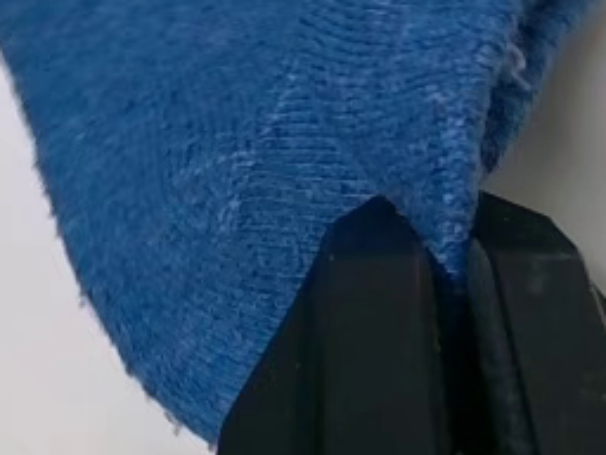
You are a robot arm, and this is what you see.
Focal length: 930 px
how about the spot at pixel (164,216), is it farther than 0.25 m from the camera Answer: nope
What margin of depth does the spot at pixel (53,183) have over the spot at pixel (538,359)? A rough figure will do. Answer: 0.06 m
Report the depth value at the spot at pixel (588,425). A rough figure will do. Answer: 0.06 m
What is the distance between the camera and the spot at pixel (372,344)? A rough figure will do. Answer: 0.07 m
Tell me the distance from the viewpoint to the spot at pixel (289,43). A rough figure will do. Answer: 0.11 m
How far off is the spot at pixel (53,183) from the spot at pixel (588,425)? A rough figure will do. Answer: 0.09 m
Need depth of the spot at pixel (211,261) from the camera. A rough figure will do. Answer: 0.11 m
